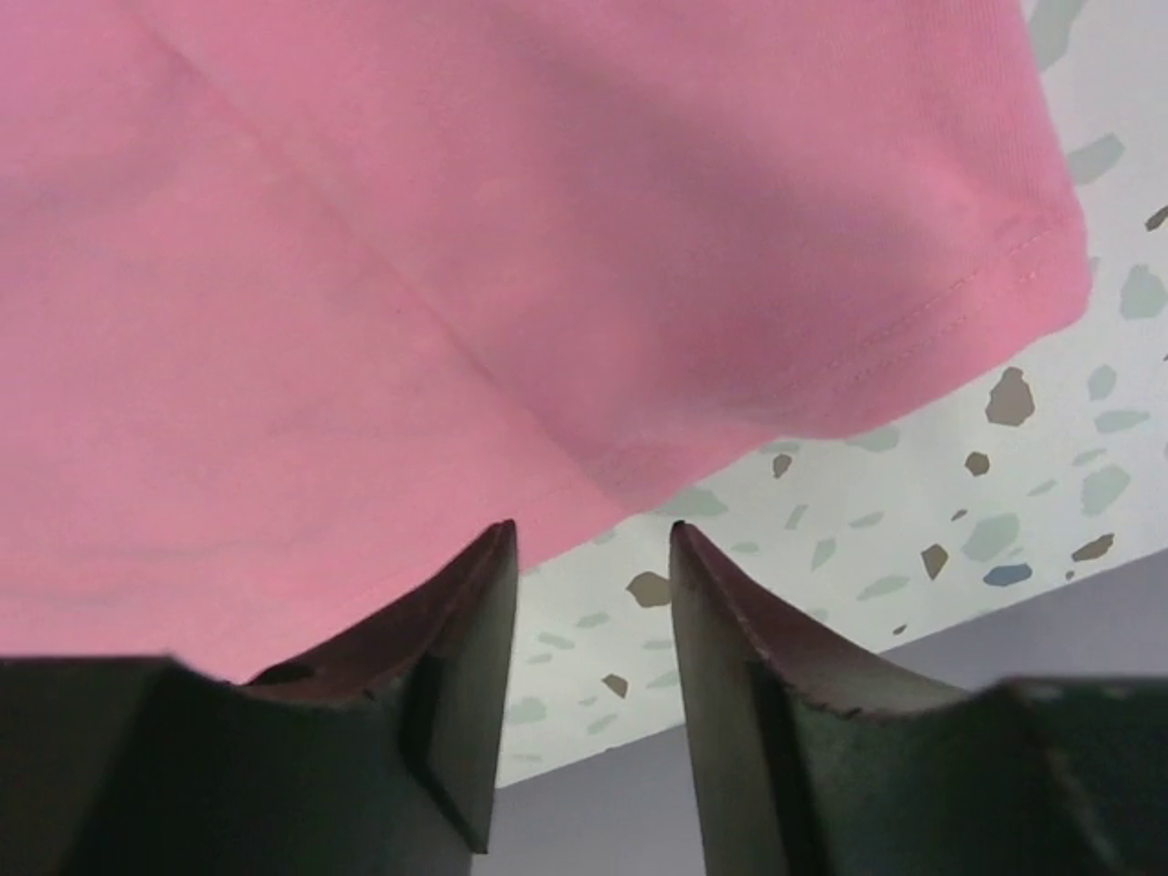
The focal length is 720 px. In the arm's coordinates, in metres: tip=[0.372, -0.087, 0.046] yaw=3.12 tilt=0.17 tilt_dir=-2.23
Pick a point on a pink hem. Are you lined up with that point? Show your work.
Pink hem: at (730, 437)
Spot straight below the gripper: (578, 428)
Error right in the image ≈ 0.039 m
Error up in the image ≈ -0.007 m
Image right, in the arm's axes = (cos(yaw), sin(yaw)) = (cos(3.12), sin(3.12)) = (-1.000, 0.022)
Image up, in the arm's axes = (-sin(yaw), cos(yaw)) = (-0.022, -1.000)
Move = error right × image right + error up × image up = 0.039 × (-1.000, 0.022) + (-0.007) × (-0.022, -1.000) = (-0.039, 0.008) m
Goal = tip + move = (0.372, -0.087) + (-0.039, 0.008) = (0.333, -0.079) m
Distance to move = √((-0.039)² + 0.008²) = 0.040 m
Lined up (within 0.02 m)? 0.040 ≥ 0.02, so no
